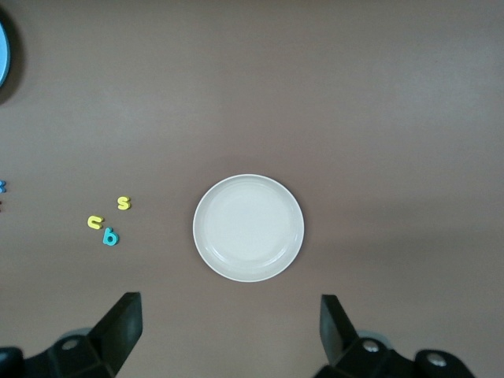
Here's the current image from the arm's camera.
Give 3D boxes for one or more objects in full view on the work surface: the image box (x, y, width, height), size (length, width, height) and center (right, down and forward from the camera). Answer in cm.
- white plate: [193, 174, 111, 108], [19.4, 19.4, 1.6], [-0.6, 7.3, 56.1] cm

